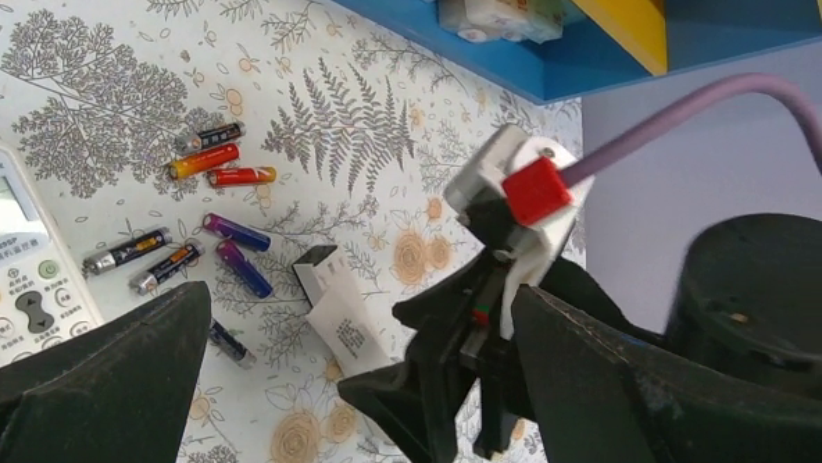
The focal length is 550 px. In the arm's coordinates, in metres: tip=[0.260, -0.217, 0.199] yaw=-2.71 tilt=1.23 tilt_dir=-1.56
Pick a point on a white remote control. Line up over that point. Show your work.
White remote control: at (9, 282)
Spot straight below the gripper: (88, 305)
Offset right in the image ≈ -0.041 m
Offset up in the image ≈ 0.008 m
Image right, in the arm's axes = (cos(yaw), sin(yaw)) = (cos(-2.71), sin(-2.71)) = (-0.908, -0.418)
Image up, in the arm's axes = (-sin(yaw), cos(yaw)) = (0.418, -0.908)
Move = offset right × image right + offset up × image up = -0.041 × (-0.908, -0.418) + 0.008 × (0.418, -0.908) = (0.041, 0.010) m
Target = tip + move = (0.260, -0.217) + (0.041, 0.010) = (0.301, -0.207) m
Distance to move = √(0.041² + 0.010²) = 0.042 m
Lined up before the move (within 0.02 m)? 0.042 ≥ 0.02, so no
